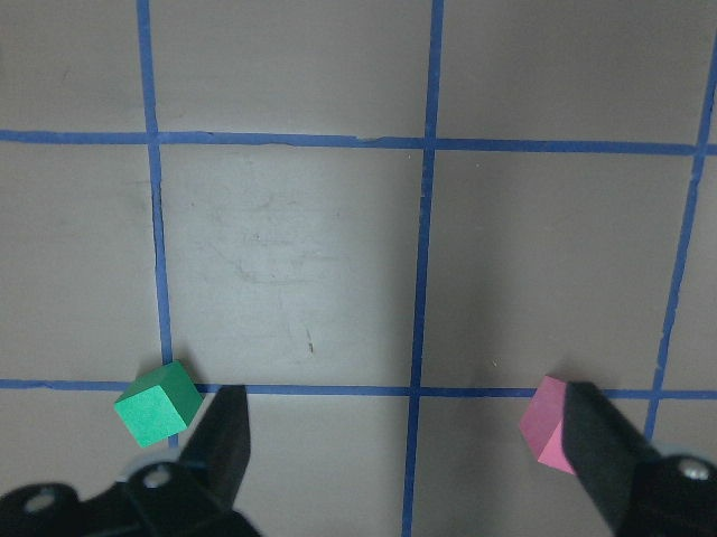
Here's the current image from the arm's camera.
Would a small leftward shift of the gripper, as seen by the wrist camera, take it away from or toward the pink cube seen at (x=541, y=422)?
Away from
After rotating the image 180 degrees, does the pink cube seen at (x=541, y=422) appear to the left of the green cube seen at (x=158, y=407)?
Yes
